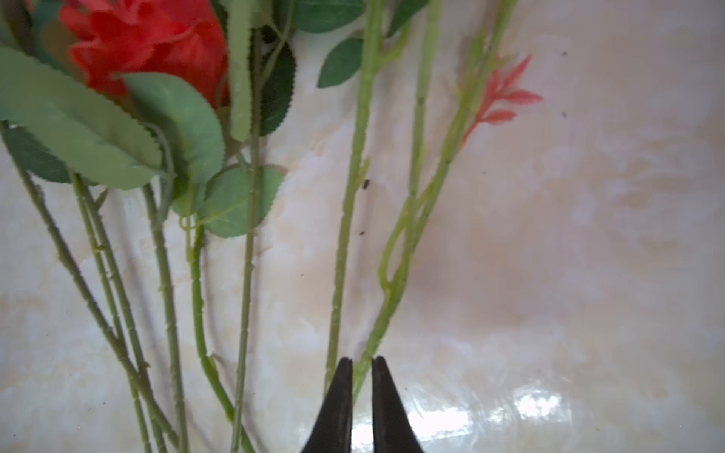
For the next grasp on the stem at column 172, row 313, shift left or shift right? Left.
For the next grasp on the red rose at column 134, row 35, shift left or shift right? Left.
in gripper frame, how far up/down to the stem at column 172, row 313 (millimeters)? 33 mm down.
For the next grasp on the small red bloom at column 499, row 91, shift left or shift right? Right.
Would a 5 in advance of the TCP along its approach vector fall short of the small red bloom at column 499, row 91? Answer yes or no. No.
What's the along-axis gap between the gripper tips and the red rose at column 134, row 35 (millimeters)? ~61 mm.
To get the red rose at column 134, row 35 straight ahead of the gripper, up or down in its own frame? Up.
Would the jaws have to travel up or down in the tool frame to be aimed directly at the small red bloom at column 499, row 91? Up.
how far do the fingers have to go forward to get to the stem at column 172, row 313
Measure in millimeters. ~63 mm.
